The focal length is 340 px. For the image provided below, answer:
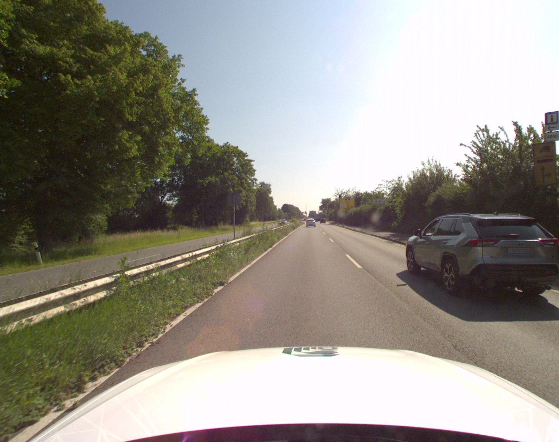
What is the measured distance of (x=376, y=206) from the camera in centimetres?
4262

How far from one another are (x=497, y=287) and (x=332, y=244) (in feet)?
49.0

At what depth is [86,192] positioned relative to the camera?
20.7 meters

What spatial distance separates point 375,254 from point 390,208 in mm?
20919

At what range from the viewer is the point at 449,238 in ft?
22.7

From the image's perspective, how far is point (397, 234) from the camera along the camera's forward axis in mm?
27484

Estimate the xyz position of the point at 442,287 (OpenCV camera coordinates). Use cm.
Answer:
(369, 149, 734)

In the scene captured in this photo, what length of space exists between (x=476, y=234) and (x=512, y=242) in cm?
81

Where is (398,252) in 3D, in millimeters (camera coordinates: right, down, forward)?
(5609, 1450, 15348)

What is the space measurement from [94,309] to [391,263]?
942 centimetres

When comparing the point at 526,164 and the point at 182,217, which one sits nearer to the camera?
the point at 526,164

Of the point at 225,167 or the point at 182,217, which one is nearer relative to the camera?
the point at 225,167

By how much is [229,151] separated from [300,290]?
53409 millimetres

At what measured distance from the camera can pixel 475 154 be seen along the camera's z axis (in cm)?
1513

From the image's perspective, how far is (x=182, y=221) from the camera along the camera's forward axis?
7381cm

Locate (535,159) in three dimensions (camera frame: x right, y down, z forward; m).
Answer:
(8.82, -2.06, 10.93)

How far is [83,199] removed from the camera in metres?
20.5

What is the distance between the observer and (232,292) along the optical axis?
24.0 ft

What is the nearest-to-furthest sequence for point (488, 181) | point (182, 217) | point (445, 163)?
1. point (488, 181)
2. point (445, 163)
3. point (182, 217)

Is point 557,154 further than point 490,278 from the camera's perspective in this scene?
Yes

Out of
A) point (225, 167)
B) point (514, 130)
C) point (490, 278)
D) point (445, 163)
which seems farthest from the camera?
point (225, 167)

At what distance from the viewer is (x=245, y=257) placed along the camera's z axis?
12.2 meters

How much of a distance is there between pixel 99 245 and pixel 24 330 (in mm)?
23157
